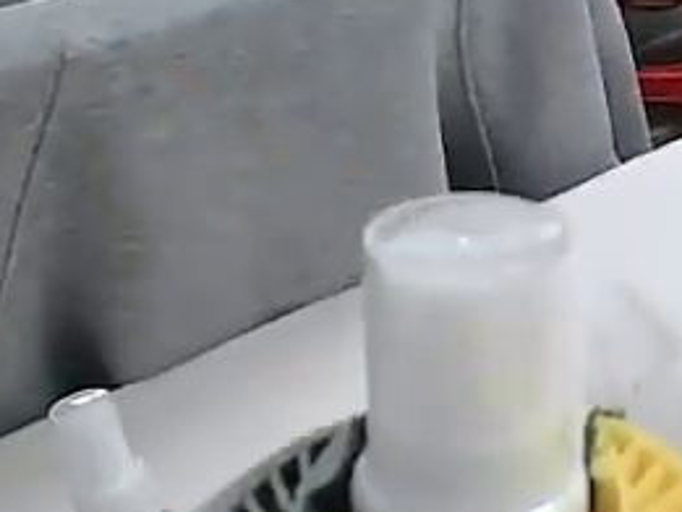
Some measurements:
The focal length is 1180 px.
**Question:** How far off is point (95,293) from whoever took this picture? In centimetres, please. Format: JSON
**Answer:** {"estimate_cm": 57.4}

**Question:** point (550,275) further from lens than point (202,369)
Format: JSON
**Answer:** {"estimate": false}

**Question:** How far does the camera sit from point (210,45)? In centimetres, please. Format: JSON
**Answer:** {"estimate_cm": 51.8}

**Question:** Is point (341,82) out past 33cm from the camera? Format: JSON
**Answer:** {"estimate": true}

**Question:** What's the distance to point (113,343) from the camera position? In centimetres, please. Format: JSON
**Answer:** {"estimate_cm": 59.2}

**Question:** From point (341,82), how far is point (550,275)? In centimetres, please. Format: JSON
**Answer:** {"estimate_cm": 46.6}

